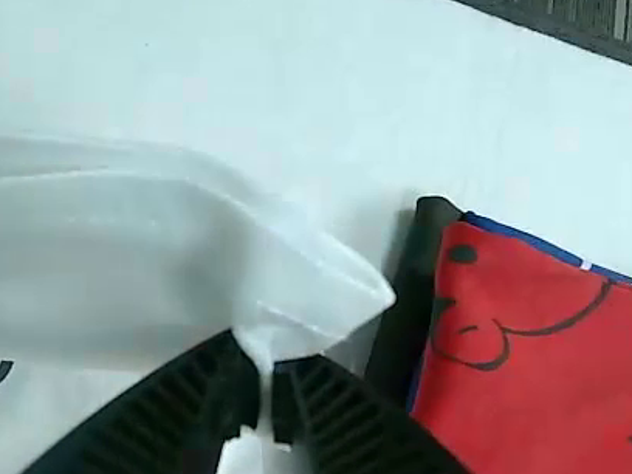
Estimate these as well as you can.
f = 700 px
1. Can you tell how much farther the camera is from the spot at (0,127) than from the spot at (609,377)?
About 5.1 cm.
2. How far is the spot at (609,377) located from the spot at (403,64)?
17.7 cm
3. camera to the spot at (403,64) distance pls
Approximately 34.3 cm.
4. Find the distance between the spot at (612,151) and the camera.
It's about 35.4 cm away.
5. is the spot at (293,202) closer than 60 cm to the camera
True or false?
true
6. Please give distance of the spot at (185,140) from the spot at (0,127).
Close to 7.5 cm.
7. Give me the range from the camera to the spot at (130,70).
30.9 cm from the camera.
